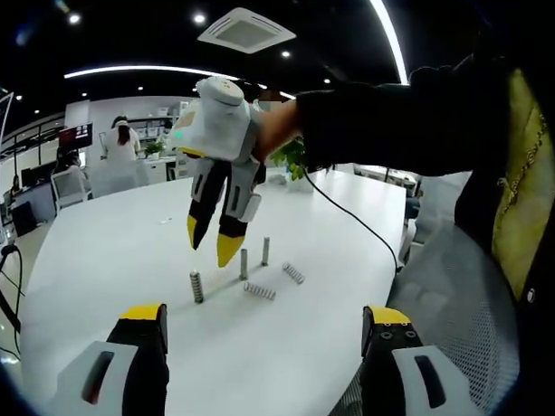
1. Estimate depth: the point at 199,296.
246 mm
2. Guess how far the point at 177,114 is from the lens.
4299 mm
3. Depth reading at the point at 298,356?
182 mm
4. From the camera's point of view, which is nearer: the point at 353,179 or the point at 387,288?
the point at 387,288
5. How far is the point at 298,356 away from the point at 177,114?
5673 mm
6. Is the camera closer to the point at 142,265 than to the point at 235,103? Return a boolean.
false
